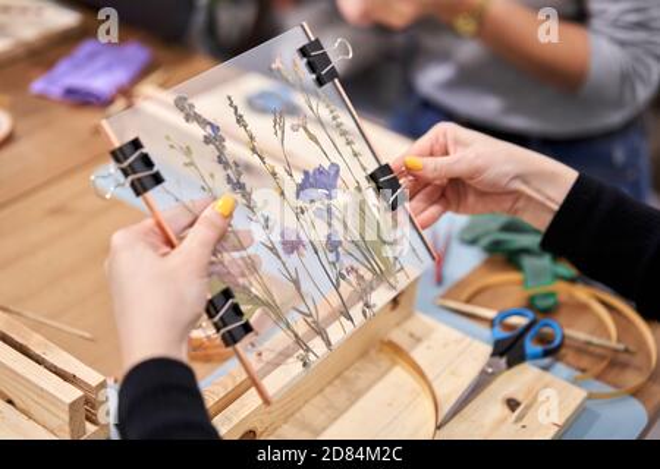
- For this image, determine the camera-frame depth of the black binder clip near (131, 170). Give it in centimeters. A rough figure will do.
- Around 96 centimeters.
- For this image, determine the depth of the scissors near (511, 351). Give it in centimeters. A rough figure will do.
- Around 114 centimeters.
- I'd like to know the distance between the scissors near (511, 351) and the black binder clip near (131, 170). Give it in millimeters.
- About 380 millimeters apart.
